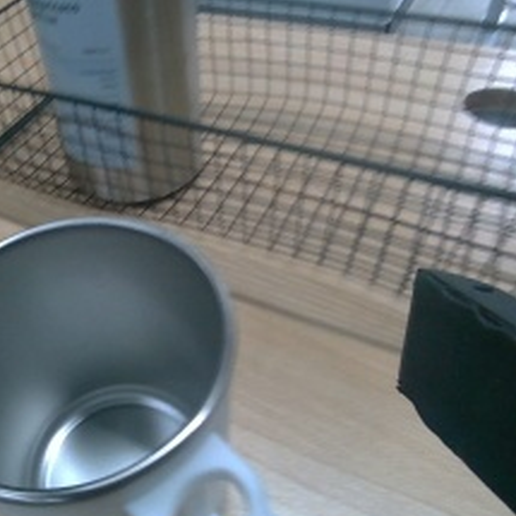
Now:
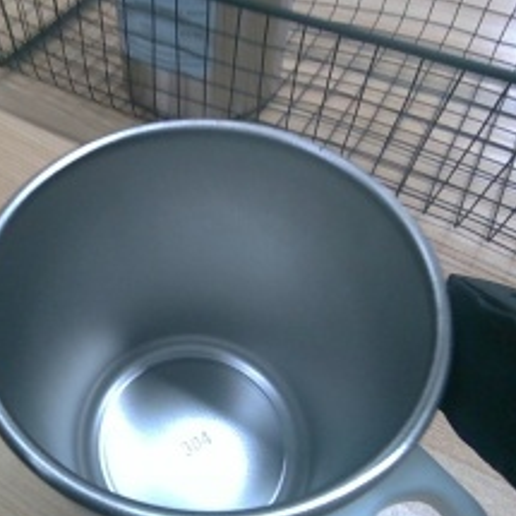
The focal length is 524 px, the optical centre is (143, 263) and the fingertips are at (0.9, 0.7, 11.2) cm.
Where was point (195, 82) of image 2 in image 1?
[122, 175]
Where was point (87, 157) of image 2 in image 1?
[0, 250]
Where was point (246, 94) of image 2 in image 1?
[166, 182]
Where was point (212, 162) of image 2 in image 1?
[90, 251]
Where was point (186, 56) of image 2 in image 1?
[110, 156]
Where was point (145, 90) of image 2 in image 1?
[84, 182]
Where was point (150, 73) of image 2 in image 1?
[85, 169]
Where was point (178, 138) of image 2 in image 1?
[69, 232]
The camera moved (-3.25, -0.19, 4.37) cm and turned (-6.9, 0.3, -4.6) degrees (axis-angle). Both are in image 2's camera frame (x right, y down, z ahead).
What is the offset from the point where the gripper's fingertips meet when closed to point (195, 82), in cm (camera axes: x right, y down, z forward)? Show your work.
In image 1: (122, 175)
Lens distortion: small
Without the rotation = (122, 175) rotated by (6.9, -0.3, 4.6) degrees = (129, 107)
Parallax in x = 129 - 195 = -66 px
Pixels from centre = 129 - 143 = -14 px
Depth = (focal length * move right - pixels from centre * move ahead) / parallax = (524 * (-3.25) - (-14) * 4.37) / (-66) = (-1703 - (-61.18)) / (-66) = -1641.82 / (-66) = 24.9 cm
Right of the camera = (x - centre x) * depth / focal length = (195 - 143) * 24.9 / 524 = 2.5 cm
Down from the camera = (y - centre y) * depth / focal length = (82 - 263) * 24.9 / 524 = -8.6 cm
Offset = (right, down, depth) - fingertips = (2.5, -8.6, 24.9) - (0.9, 0.7, 11.2) = (1.6, -9.3, 13.7) cm
Between the fingers? no
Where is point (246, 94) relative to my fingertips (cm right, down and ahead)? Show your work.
In image 1: (166, 182)
Lens distortion: small
Without the rotation = (166, 182) rotated by (6.9, -0.3, 4.6) degrees = (173, 118)
Parallax in x = 173 - 246 = -73 px
Pixels from centre = 173 - 143 = 30 px
Depth = (focal length * move right - pixels from centre * move ahead) / parallax = (524 * (-3.25) - 30 * 4.37) / (-73) = (-1703 - 131.1) / (-73) = -1834.1 / (-73) = 25.1 cm
Right of the camera = (x - centre x) * depth / focal length = (246 - 143) * 25.1 / 524 = 4.9 cm
Down from the camera = (y - centre y) * depth / focal length = (94 - 263) * 25.1 / 524 = -8.1 cm
Offset = (right, down, depth) - fingertips = (4.9, -8.1, 25.1) - (0.9, 0.7, 11.2) = (4.0, -8.8, 13.9) cm
Between the fingers? no
